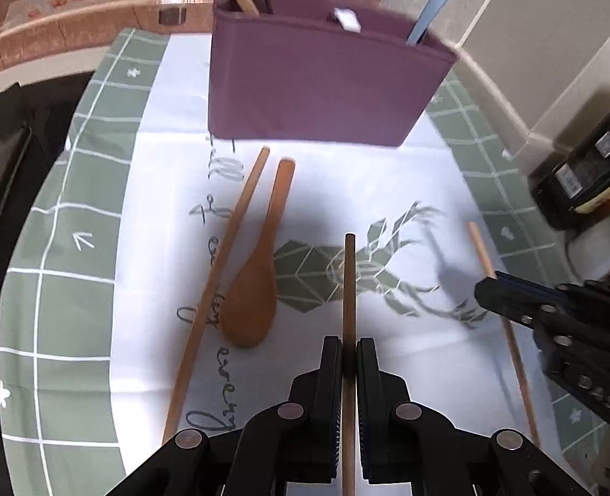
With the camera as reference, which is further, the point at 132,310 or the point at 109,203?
the point at 109,203

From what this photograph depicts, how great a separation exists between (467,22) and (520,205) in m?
0.287

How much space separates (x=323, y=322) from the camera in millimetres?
194

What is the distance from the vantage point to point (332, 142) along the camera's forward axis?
0.893 feet

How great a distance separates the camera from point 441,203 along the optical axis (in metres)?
0.271

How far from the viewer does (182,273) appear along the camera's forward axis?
189 mm

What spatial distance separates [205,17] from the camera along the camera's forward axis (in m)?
0.305

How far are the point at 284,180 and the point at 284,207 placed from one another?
2.3 centimetres

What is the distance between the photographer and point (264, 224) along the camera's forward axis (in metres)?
0.217

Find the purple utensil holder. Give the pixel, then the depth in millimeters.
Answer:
(323, 81), 216 millimeters

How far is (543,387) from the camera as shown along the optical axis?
0.646ft

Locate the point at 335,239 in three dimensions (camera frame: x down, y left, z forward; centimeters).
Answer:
(-0.6, -2.1, 22.6)

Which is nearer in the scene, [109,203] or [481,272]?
[109,203]

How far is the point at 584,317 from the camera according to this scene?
131mm

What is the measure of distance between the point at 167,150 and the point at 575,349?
0.281m

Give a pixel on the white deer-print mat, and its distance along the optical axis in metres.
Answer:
(388, 196), 0.259 metres

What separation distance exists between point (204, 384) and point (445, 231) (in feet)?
0.701

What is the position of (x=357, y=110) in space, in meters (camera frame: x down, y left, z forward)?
(-0.110, -0.039, 0.245)

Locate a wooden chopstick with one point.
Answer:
[349,282]

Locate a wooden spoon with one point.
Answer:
(259, 271)

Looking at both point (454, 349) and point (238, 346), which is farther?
point (454, 349)
